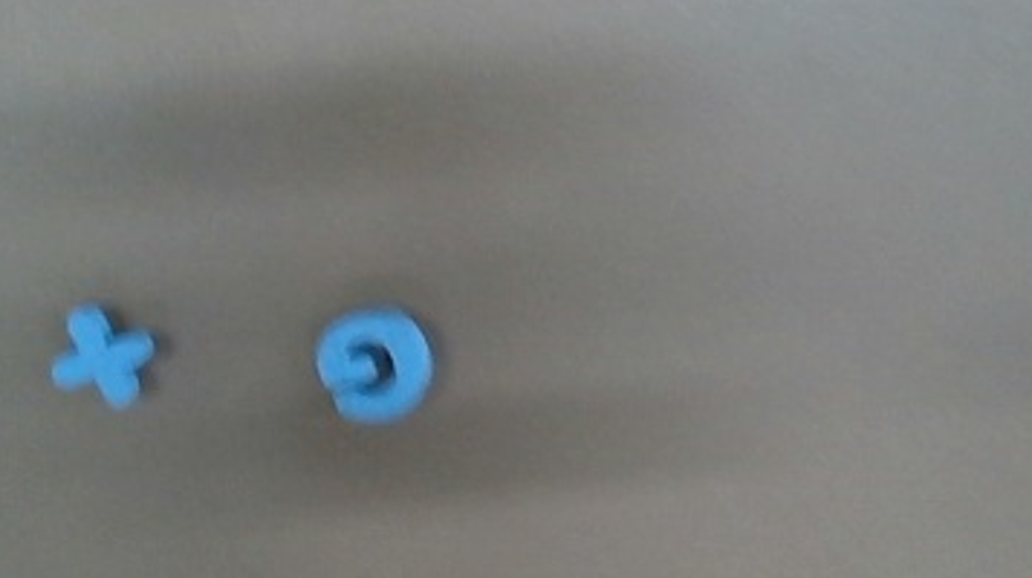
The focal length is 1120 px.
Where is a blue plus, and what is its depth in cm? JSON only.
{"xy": [108, 359], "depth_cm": 32.8}
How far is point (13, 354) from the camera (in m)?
0.334
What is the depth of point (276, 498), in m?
0.344
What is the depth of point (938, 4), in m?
0.303
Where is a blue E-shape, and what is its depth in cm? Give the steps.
Pixel: (374, 351)
Edges: (316, 365), (432, 365)
Size in the image = 432 - 316 = 116 px
Actual size ~ 3.4 cm
Distance = focal length * actual size / size in the image = 1120 * 3.4 / 116 = 32.8 cm
